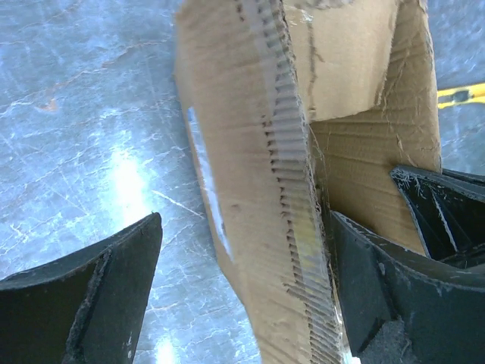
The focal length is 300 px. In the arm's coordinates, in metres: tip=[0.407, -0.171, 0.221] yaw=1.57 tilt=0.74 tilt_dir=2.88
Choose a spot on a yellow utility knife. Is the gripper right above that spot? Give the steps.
Yellow utility knife: at (470, 94)
Going straight down, the gripper lands at: (204, 171)
Error right in the picture ≈ 0.365 m
Error up in the picture ≈ 0.096 m
Picture right, in the arm's axes = (cos(yaw), sin(yaw)) = (cos(1.57), sin(1.57)) = (0.001, 1.000)
Picture up, in the arm's axes = (-sin(yaw), cos(yaw)) = (-1.000, 0.001)
Move = error right × picture right + error up × picture up = 0.365 × (0.001, 1.000) + 0.096 × (-1.000, 0.001) = (-0.096, 0.365) m
Goal = tip + move = (0.407, -0.171) + (-0.096, 0.365) = (0.311, 0.194) m
Distance to move = √((-0.096)² + 0.365²) = 0.377 m
Lined up (within 0.02 m)? 0.377 ≥ 0.02, so no
